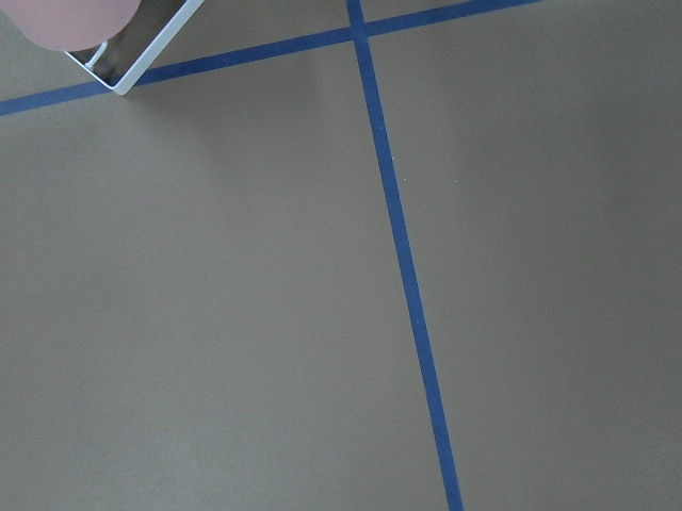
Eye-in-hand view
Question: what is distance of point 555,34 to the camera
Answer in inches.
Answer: 13.4 inches

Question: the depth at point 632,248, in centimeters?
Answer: 34.4 centimeters

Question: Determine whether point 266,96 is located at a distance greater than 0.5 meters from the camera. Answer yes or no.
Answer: no

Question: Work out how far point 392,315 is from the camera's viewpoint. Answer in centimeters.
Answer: 34.5 centimeters

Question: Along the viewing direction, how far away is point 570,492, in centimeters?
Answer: 34.8 centimeters

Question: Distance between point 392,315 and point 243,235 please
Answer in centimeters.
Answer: 11.8 centimeters

